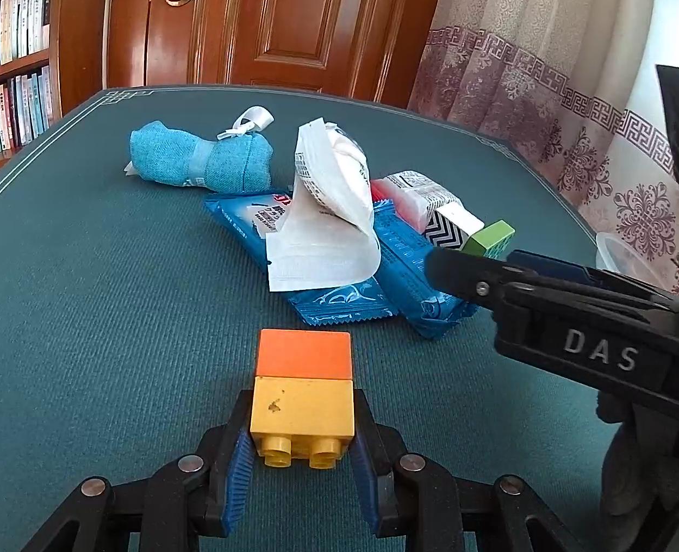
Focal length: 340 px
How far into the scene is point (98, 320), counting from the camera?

12.7 cm

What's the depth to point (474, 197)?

32.8 cm

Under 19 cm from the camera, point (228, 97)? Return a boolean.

false

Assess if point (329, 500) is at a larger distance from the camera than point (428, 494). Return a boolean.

true

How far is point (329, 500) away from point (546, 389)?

14.5 cm

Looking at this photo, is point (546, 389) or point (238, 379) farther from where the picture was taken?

point (546, 389)

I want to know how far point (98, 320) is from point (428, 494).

15.3 cm

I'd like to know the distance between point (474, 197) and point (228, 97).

34.4 cm

